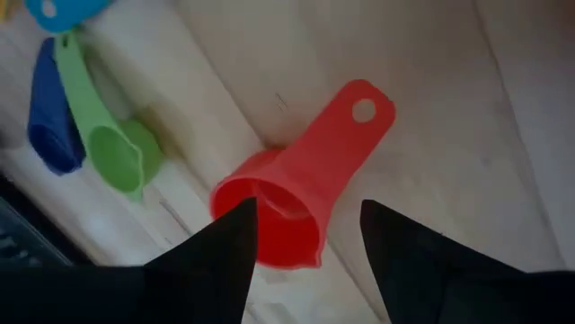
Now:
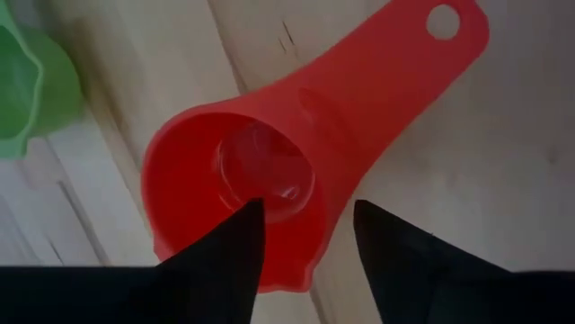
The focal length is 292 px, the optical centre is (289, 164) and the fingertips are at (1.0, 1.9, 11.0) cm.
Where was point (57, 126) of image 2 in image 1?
[154, 174]
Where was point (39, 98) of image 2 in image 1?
[142, 168]
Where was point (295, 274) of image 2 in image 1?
[309, 258]
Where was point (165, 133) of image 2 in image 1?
[217, 189]
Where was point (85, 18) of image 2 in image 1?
[151, 103]
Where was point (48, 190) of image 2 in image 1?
[156, 208]
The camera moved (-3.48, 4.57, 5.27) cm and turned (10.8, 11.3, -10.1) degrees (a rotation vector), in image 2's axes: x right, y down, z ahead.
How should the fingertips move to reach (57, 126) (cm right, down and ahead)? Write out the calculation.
Match in image 1: (154, 174)
Lens distortion: small
Corrected for the turn = (154, 174) rotated by (-10.8, -11.3, 10.1) degrees = (68, 202)
Parallax in y = 202 - 126 = 76 px
Pixels from centre = 202 - 164 = 38 px
Depth = (focal length · move down - pixels from centre · move ahead) / parallax = (292 · 4.57 - 38 · 5.27) / 76 = (1334.44 - 200.26) / 76 = 1134.18 / 76 = 14.9 cm
Right of the camera ≈ -12.0 cm
Down from the camera ≈ -2.0 cm
From the fingertips = (right, down, depth) - fingertips = (-12.0, -2.0, 14.9) - (1.0, 1.9, 11.0) = (-13.0, -3.9, 3.9) cm
Between the fingers? no
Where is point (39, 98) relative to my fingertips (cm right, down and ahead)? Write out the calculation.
Match in image 1: (142, 168)
Lens distortion: small
Corrected for the turn = (142, 168) rotated by (-10.8, -11.3, 10.1) degrees = (55, 192)
Parallax in y = 192 - 98 = 94 px
Pixels from centre = 192 - 164 = 28 px
Depth = (focal length · move down - pixels from centre · move ahead) / parallax = (292 · 4.57 - 28 · 5.27) / 94 = (1334.44 - 147.56) / 94 = 1186.88 / 94 = 12.6 cm
Right of the camera ≈ -11.0 cm
Down from the camera ≈ -2.9 cm
From the fingertips = (right, down, depth) - fingertips = (-11.0, -2.9, 12.6) - (1.0, 1.9, 11.0) = (-12.0, -4.8, 1.6) cm
Between the fingers? no
